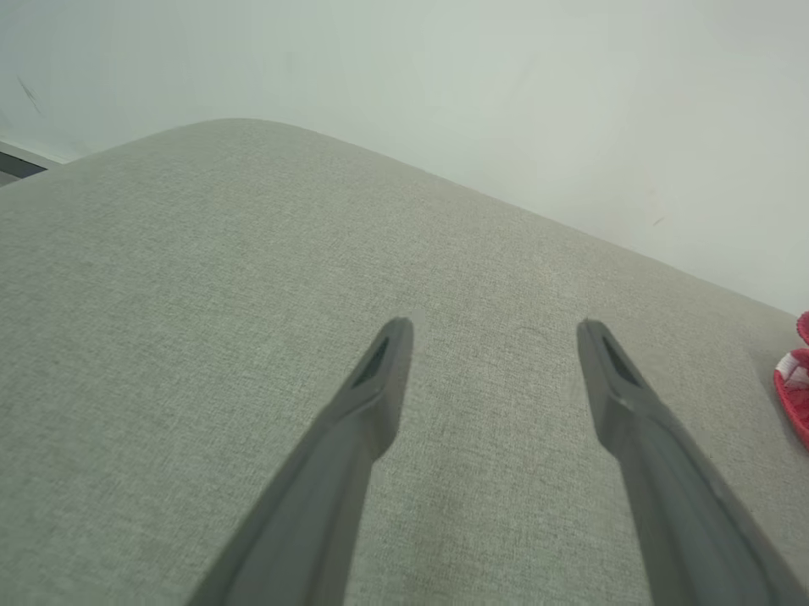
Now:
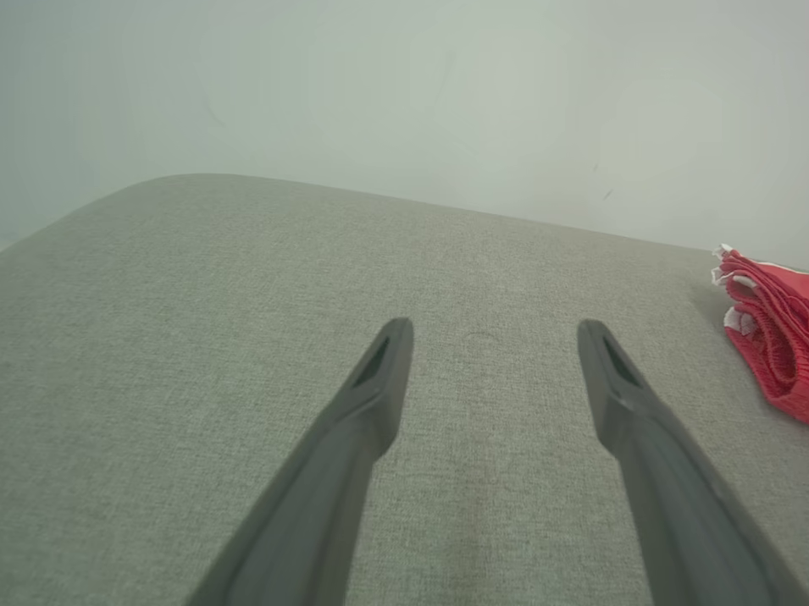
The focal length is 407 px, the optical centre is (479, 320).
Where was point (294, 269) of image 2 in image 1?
[362, 231]
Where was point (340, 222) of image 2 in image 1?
[407, 196]
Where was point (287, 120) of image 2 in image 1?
[365, 88]
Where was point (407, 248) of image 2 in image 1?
[468, 234]
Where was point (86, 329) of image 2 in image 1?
[164, 247]
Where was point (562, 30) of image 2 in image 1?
[652, 54]
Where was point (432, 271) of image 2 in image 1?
[491, 261]
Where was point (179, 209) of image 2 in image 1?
[257, 152]
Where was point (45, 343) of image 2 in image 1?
[123, 251]
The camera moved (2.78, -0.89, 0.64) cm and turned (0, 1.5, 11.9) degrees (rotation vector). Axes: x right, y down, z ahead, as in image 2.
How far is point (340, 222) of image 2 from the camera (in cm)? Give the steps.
In image 1: (407, 196)
Lens distortion: small
Corrected for the turn = (407, 196) rotated by (0, -1.5, -11.9) degrees = (372, 214)
Parallax in x = 372 − 340 = 32 px
Pixels from centre = 372 − 479 = -107 px
Depth = (focal length × move right − pixels from centre × move ahead) ÷ parallax = (407 × 2.78 − (-107) × 0.64) ÷ 32 = (1131.46 − (-68.48)) ÷ 32 = 1199.94 ÷ 32 = 37.5 cm
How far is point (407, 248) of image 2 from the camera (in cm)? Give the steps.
In image 1: (468, 234)
Lens distortion: small
Corrected for the turn = (468, 234) rotated by (0, -1.5, -11.9) degrees = (440, 239)
Parallax in x = 440 − 407 = 33 px
Pixels from centre = 440 − 479 = -39 px
Depth = (focal length × move right − pixels from centre × move ahead) ÷ parallax = (407 × 2.78 − (-39) × 0.64) ÷ 33 = (1131.46 − (-24.96)) ÷ 33 = 1156.42 ÷ 33 = 35.0 cm
